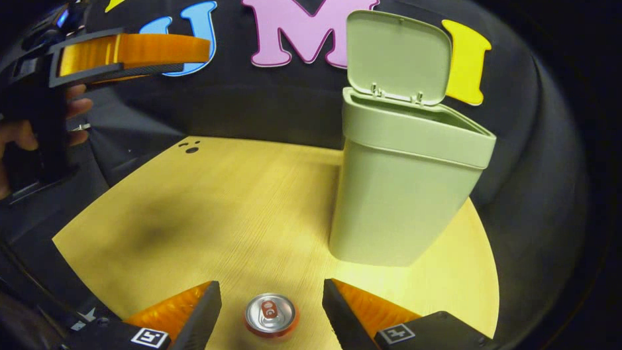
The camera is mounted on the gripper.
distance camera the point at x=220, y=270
I'd estimate 0.291 m.
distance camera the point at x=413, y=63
I'd estimate 0.297 m.
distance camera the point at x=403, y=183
I'd estimate 0.235 m.
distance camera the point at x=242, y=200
I'd estimate 0.457 m.
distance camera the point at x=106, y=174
I'd estimate 0.607 m.
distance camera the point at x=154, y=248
I'd estimate 0.302 m.
